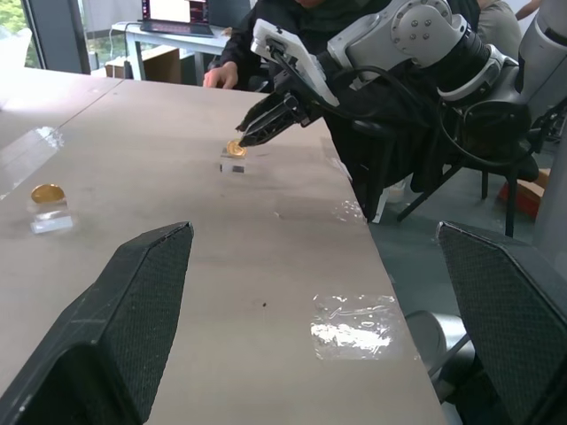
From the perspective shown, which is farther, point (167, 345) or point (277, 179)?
point (277, 179)

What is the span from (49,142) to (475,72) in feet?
1.523

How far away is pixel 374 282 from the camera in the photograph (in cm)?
26.9

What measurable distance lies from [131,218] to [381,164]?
0.725 metres

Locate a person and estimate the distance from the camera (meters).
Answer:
[306, 28], 0.852 meters

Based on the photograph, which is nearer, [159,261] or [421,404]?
[159,261]

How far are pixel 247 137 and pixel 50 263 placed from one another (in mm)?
218

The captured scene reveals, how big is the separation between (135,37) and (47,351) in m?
1.607

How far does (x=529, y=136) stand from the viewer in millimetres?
358

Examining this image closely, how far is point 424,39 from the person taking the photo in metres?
0.309

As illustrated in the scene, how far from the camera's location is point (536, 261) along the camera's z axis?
2.72 inches

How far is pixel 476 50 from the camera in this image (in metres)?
0.319

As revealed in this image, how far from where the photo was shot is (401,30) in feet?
1.002

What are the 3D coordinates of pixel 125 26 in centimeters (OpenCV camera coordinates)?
(-63.5, -74.8, 138.3)

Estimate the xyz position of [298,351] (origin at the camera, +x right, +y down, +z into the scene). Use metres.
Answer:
(0.009, 0.084, 0.210)

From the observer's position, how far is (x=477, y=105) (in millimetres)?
344

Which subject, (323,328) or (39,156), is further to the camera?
(39,156)

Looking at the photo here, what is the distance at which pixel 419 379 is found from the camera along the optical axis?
207mm
